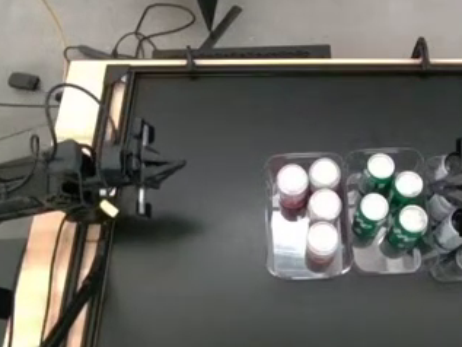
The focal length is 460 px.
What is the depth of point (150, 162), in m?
0.84
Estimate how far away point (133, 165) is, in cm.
85.7
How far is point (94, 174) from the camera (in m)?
0.84
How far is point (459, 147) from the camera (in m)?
0.87
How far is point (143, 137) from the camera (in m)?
0.88
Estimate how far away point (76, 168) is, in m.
0.79
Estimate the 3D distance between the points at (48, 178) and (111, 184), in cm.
12.7
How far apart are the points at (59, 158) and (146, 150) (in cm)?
14.2
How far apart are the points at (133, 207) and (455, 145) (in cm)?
59.3
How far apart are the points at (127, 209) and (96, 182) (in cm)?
9.3
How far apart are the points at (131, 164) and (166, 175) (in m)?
0.07
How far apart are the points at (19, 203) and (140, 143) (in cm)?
25.6
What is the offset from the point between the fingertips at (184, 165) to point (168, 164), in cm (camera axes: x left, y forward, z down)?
2.8, -0.3, -0.3
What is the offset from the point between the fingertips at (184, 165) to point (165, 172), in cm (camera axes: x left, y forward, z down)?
3.2, -0.8, 1.3
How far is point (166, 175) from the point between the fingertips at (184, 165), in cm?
4.0
